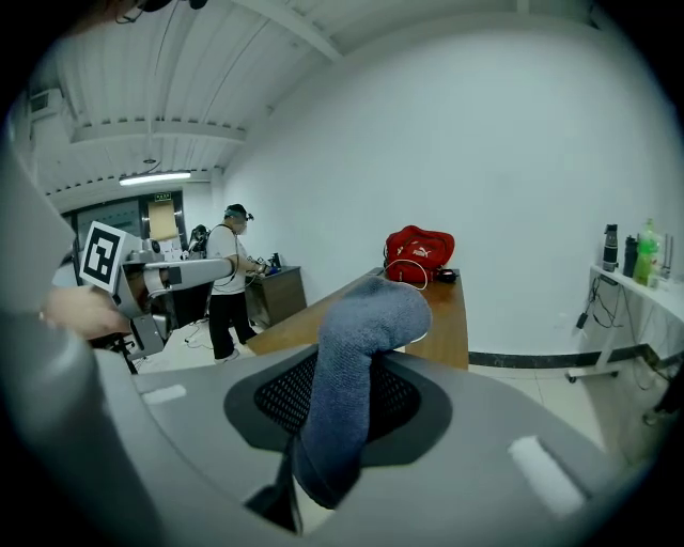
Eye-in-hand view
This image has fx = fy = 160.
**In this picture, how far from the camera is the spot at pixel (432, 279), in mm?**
It's about 772 millimetres away.

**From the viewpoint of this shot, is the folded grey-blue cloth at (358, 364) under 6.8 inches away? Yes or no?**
yes

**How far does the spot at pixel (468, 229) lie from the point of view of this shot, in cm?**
79.4 centimetres from the camera.

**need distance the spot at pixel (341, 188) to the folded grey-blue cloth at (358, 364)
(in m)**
Looks like 1.350 metres.

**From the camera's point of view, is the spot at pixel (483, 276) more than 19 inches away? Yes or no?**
yes

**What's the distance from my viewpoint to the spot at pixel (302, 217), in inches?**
About 61.6 inches.

